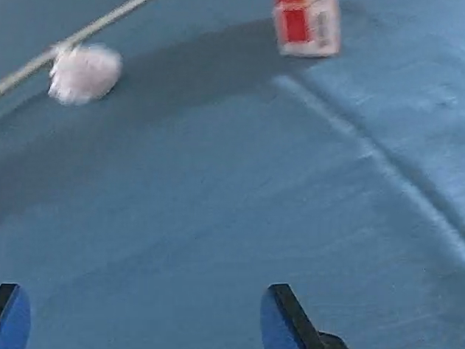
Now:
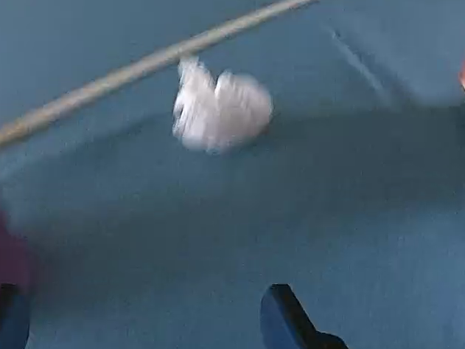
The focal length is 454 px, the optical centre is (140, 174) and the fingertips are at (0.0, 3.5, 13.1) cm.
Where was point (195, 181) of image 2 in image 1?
[71, 125]
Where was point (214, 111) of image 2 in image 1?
[72, 73]
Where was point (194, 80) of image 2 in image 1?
[59, 56]
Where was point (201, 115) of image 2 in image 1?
[65, 78]
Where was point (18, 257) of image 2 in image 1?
out of view
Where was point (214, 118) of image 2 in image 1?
[73, 78]
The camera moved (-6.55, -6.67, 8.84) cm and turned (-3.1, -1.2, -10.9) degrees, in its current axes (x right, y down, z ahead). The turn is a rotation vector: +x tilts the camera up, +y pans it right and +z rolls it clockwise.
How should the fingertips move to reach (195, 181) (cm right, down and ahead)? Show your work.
Same point in image 1: (71, 125)
Lens distortion: small
Without the rotation = (71, 125) rotated by (3.1, 1.2, 10.9) degrees = (93, 89)
Disparity in x = 93 - 195 = -102 px
Pixels from centre = 93 - 140 = -47 px
Depth = (focal length * move right - pixels from centre * move ahead) / disparity = (454 * (-6.55) - (-47) * 8.84) / (-102) = (-2973.7 - (-415.48)) / (-102) = -2558.22 / (-102) = 25.1 cm
Right of the camera = (x - centre x) * depth / focal length = (195 - 140) * 25.1 / 454 = 3.0 cm
Down from the camera = (y - centre y) * depth / focal length = (181 - 174) * 25.1 / 454 = 0.4 cm
From the fingertips = (right, down, depth) - fingertips = (3.0, 0.4, 25.1) - (0.0, 3.5, 13.1) = (3.0, -3.1, 12.0) cm
Would the fingertips close on that exact spot? no
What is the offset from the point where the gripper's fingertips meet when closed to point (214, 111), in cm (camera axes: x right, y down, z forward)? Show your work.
Same point in image 1: (72, 73)
Lens distortion: small
Without the rotation = (72, 73) rotated by (3.1, 1.2, 10.9) degrees = (104, 37)
Disparity in x = 104 - 214 = -110 px
Pixels from centre = 104 - 140 = -36 px
Depth = (focal length * move right - pixels from centre * move ahead) / disparity = (454 * (-6.55) - (-36) * 8.84) / (-110) = (-2973.7 - (-318.24)) / (-110) = -2655.46 / (-110) = 24.1 cm
Right of the camera = (x - centre x) * depth / focal length = (214 - 140) * 24.1 / 454 = 3.9 cm
Down from the camera = (y - centre y) * depth / focal length = (111 - 174) * 24.1 / 454 = -3.3 cm
From the fingertips = (right, down, depth) - fingertips = (3.9, -3.3, 24.1) - (0.0, 3.5, 13.1) = (3.9, -6.8, 11.0) cm
Would the fingertips close on that exact spot? no
